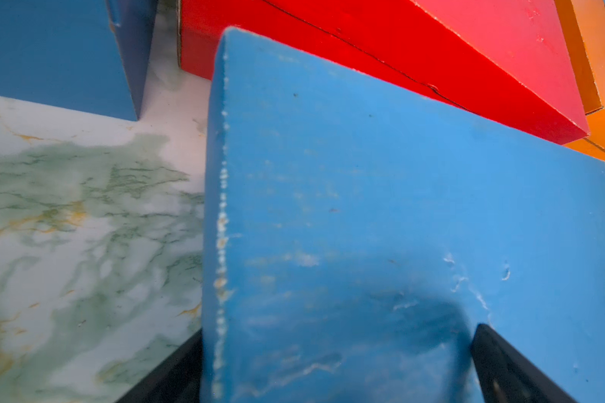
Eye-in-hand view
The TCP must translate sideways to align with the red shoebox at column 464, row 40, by 0.071 m right.
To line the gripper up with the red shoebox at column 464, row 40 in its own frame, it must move 0.095 m up.
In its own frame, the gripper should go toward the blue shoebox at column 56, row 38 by 0.106 m left and 0.093 m up.
